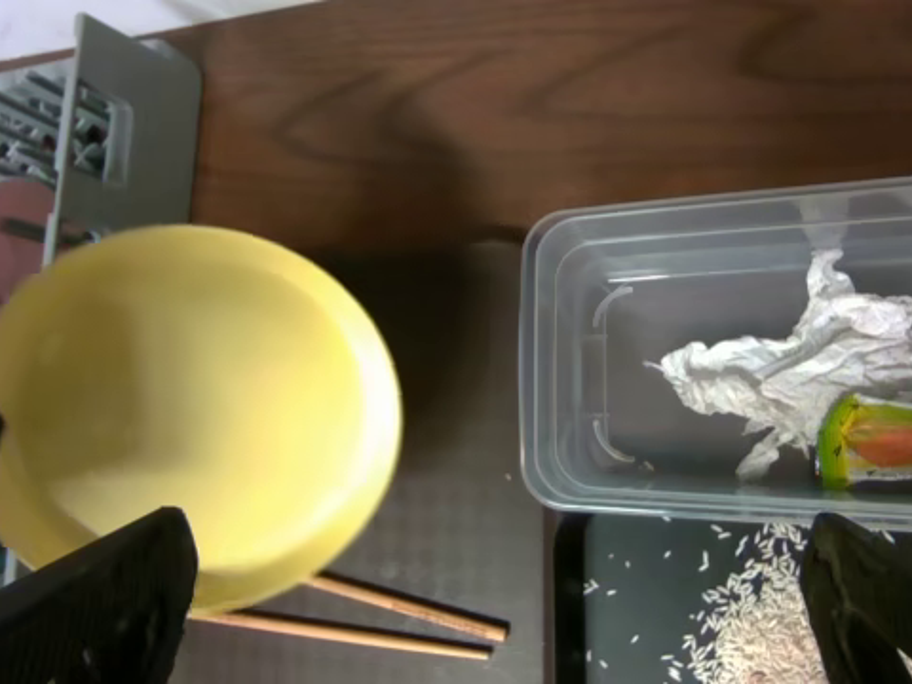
How much distance separates the camera from the green-and-orange wrapper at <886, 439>? In millimetres, please. Format: JSON -> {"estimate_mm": 287}
How close are the fingertips to the wooden chopstick at <282, 626>, distance-wise? In millimetres, please. Format: JSON -> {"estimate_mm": 369}
Please find the distance between the tissue and the gripper's fingertips. In millimetres, please. Format: JSON -> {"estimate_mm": 279}
Please say whether the green-and-orange wrapper lies to the right of the robot's hand. Format: JSON -> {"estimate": true}
